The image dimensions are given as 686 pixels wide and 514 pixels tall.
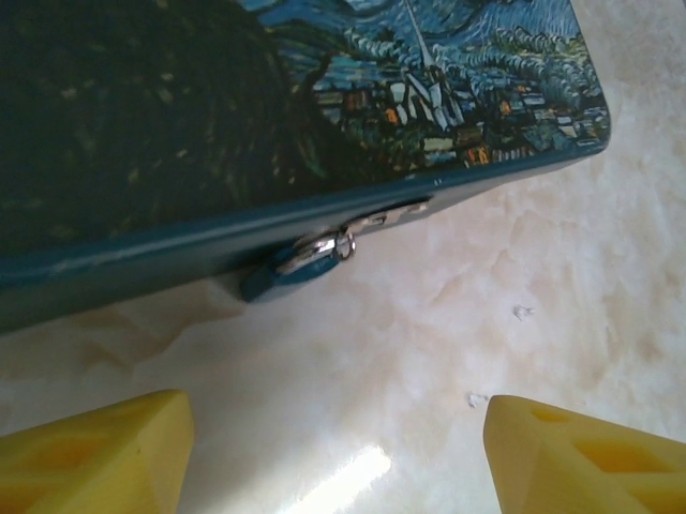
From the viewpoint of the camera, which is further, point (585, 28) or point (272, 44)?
point (585, 28)

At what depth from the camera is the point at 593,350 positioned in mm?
223

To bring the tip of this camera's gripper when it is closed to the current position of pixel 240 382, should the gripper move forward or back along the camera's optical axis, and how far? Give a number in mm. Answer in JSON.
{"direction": "forward", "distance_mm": 33}

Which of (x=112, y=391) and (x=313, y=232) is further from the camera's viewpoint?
(x=112, y=391)

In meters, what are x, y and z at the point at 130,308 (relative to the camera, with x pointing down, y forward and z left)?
(0.013, 0.115, 0.057)

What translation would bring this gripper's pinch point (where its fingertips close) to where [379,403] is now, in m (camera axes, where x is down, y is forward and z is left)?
(0.016, 0.056, -0.015)

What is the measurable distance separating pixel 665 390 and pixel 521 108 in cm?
24.8

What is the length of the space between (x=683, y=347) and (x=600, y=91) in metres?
0.243

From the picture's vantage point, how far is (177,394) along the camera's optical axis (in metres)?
0.088

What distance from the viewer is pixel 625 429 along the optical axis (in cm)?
7.3

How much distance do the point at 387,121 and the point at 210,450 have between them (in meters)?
0.100

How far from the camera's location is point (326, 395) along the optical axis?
14.0cm

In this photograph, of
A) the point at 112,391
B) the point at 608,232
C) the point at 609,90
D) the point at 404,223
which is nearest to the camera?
the point at 112,391

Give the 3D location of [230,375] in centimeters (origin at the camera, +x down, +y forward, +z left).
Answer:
(3.4, 12.5, 3.1)

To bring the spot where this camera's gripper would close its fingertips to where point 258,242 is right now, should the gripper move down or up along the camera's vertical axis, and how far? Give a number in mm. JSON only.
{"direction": "up", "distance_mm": 37}

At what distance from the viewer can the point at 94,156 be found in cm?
4.9

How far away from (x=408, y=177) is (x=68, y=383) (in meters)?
0.097

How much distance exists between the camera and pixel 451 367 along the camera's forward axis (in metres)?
0.170

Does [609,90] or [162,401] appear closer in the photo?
[162,401]

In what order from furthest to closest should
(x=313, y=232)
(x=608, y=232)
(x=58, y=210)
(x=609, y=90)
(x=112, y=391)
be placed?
(x=609, y=90) > (x=608, y=232) > (x=112, y=391) > (x=313, y=232) > (x=58, y=210)

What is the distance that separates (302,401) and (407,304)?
0.057m

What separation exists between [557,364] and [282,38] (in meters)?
0.202

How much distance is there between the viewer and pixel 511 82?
0.099 metres

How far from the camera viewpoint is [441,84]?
8.5 cm

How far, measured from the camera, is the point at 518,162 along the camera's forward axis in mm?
94

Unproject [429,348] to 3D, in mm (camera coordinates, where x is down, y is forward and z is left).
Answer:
(35, 166, -37)

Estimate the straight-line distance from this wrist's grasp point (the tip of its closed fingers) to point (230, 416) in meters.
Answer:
0.045
